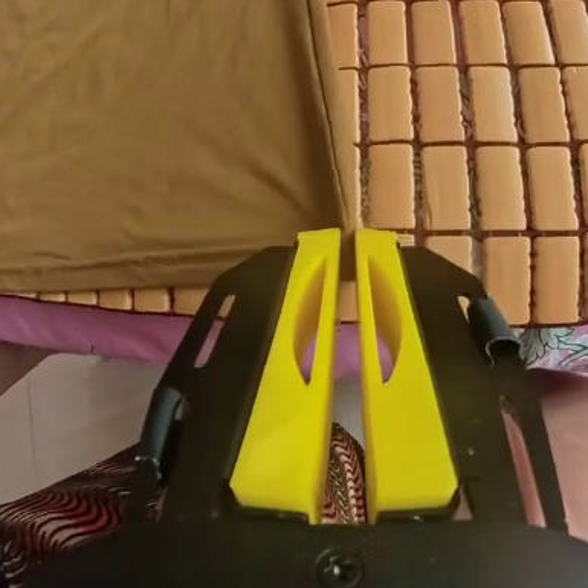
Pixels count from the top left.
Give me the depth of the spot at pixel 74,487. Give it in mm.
About 408 mm
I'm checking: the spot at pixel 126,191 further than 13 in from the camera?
No
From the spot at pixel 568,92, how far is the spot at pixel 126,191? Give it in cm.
About 22.1 cm
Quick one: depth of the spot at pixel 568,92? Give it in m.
About 0.152 m
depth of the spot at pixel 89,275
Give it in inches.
About 8.6 in
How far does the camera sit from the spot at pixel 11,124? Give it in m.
About 0.237 m
